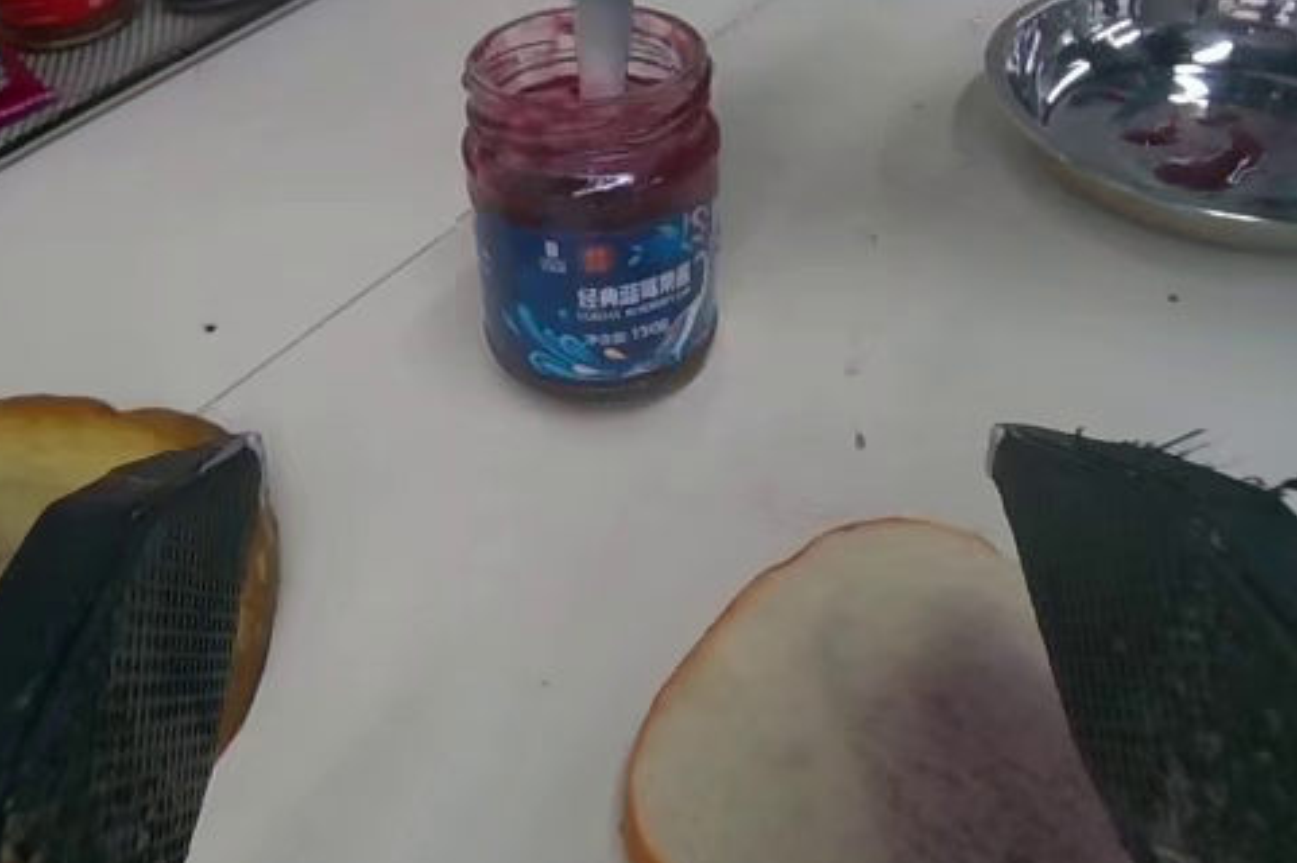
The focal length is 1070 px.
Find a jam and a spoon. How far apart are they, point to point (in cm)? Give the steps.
Jam: pixel (591, 235), depth: about 22.5 cm
Spoon: pixel (597, 36), depth: about 22.9 cm
Offset across the image: about 4.4 cm
Depth offset = 22.9 - 22.5 = 0.4 cm
Straight-line distance = sqrt(offset across the image^2 + depth offset^2) = sqrt(4.4^2 + 0.4^2) = 4.4 cm
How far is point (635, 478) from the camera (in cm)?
24.6
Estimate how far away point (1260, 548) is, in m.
0.066
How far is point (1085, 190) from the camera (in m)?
0.299
